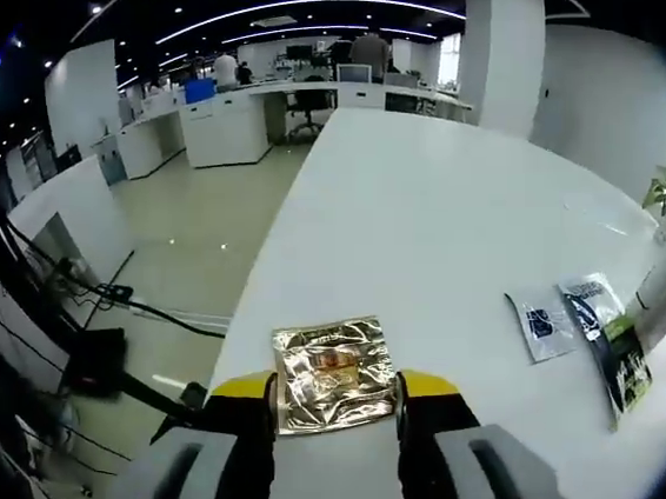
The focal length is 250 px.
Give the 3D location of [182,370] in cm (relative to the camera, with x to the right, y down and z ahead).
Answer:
(-60.5, 47.7, 78.0)

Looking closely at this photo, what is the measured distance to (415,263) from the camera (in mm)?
183

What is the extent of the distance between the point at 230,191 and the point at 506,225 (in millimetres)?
1935

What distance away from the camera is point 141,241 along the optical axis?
1.381 metres

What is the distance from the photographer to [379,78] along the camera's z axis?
100.86 inches

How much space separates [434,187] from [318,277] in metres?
0.200

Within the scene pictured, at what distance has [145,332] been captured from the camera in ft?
2.907

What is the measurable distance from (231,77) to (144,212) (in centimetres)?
257.4

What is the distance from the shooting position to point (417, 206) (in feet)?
0.813

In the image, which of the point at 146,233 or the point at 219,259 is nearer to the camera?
the point at 219,259

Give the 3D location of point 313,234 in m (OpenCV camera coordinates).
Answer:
(-0.016, -0.012, 0.210)

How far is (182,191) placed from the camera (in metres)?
1.906

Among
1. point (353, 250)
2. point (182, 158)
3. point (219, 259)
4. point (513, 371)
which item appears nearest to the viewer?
point (513, 371)

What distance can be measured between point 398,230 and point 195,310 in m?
1.086

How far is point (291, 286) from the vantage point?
166 millimetres

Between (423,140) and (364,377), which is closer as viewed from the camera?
(364,377)

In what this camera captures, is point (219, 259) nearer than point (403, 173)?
No

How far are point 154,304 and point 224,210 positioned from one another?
2.751ft

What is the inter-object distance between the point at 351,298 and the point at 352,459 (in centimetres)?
9.9

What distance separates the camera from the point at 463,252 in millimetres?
193

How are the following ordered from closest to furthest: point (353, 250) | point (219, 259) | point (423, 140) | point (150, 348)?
point (353, 250)
point (423, 140)
point (150, 348)
point (219, 259)

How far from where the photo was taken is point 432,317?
0.146 metres

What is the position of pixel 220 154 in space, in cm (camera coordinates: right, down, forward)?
(-108.6, -93.1, 212.1)
